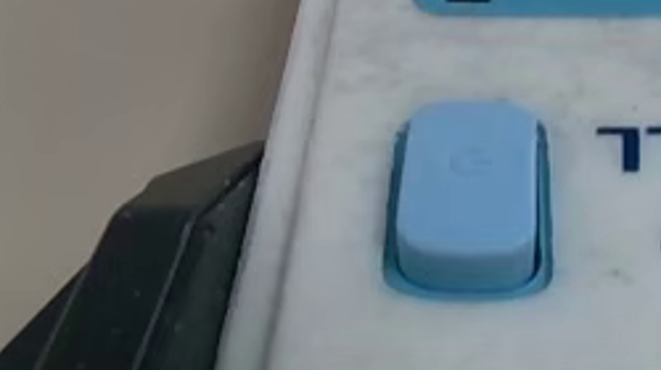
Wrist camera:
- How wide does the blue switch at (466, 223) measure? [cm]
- Something like 1.2 cm.
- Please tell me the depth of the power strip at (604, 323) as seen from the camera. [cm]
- Roughly 7.7 cm.
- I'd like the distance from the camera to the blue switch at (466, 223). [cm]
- Looks like 8.0 cm.
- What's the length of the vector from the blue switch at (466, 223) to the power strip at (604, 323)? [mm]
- Straight line: 13 mm.
